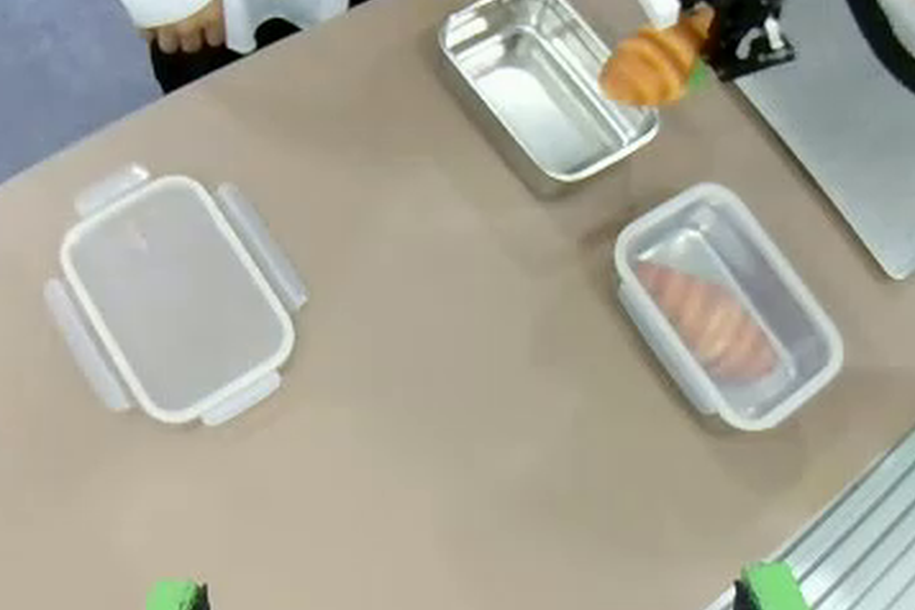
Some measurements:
(1) Compared to 10 centimetres, is the bread wider? (yes/no)
Solution: no
(2) As seen in the photo, which lies farther from the camera: the container or the bread?
Solution: container
